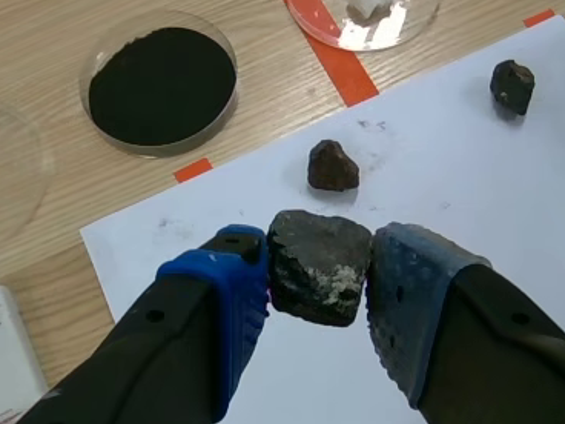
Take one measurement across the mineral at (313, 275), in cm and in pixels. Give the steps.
True size ≈ 2.5 cm
Edges: (305, 320), (324, 217)
Size in pixels = √((324 - 305)² + (320 - 217)²) = 105 px
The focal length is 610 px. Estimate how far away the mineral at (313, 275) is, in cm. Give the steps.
Distance = focal length · true size / size in pixels = 610 · 2.5 / 105 = 14.5 cm
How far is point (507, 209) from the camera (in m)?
0.311
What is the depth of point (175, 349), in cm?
9.7
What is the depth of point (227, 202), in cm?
32.1
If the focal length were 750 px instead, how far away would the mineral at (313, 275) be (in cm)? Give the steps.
Distance = focal length · true size / size in pixels = 750 · 2.5 / 105 = 17.9 cm
